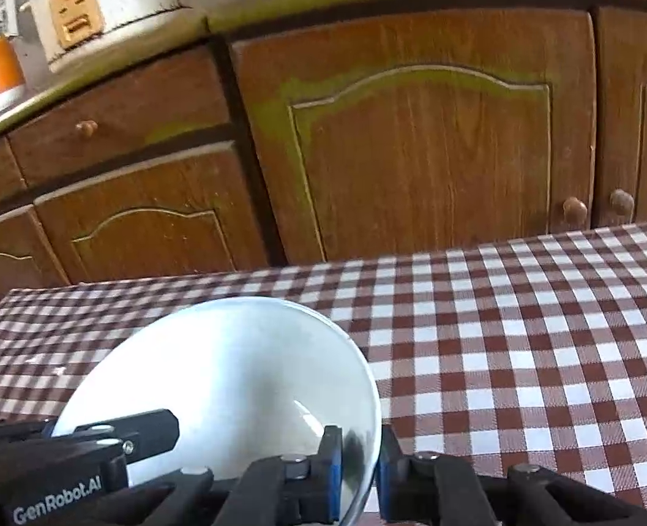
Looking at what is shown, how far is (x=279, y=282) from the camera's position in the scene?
41.0 centimetres

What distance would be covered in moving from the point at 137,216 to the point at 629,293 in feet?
1.900

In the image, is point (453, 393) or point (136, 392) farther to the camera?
point (453, 393)

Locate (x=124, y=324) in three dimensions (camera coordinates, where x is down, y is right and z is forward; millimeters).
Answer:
(53, -190, 403)

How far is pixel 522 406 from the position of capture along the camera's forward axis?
234 millimetres

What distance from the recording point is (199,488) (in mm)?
80

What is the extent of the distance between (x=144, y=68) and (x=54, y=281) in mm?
410

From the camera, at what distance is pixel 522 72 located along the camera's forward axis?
0.390 meters

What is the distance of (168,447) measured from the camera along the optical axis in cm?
15.9

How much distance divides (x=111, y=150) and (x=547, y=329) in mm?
540

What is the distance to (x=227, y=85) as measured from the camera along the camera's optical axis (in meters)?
0.479

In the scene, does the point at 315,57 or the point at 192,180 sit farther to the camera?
the point at 192,180

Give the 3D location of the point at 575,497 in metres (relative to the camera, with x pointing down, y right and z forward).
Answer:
(0.043, 0.047, 0.068)

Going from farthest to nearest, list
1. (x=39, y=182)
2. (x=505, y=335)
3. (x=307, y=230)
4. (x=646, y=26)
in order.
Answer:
1. (x=39, y=182)
2. (x=307, y=230)
3. (x=646, y=26)
4. (x=505, y=335)

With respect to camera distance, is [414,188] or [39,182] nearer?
[414,188]

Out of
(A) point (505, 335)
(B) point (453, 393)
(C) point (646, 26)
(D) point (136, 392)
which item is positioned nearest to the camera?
(D) point (136, 392)

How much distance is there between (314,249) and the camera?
0.555 metres

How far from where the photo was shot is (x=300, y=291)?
0.384 m

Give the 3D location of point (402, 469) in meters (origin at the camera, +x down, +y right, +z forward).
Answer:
(0.046, 0.018, 0.094)

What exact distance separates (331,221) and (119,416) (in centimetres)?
39.8

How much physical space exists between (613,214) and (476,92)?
8.25 inches

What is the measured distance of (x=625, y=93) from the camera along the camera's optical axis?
36.7cm

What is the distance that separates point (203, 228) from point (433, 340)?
382mm
